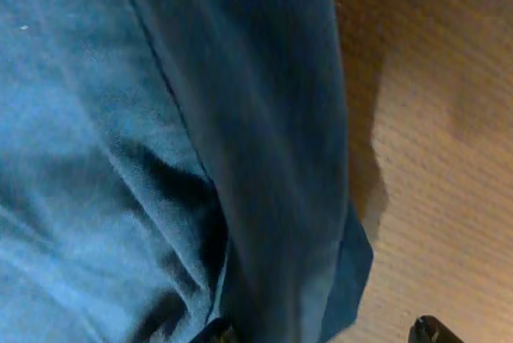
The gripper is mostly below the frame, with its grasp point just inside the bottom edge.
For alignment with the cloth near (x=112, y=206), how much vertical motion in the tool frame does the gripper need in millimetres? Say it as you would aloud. seven millimetres up
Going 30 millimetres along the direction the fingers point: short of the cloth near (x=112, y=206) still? yes
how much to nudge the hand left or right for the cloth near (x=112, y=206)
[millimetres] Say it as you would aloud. sixty-one millimetres left
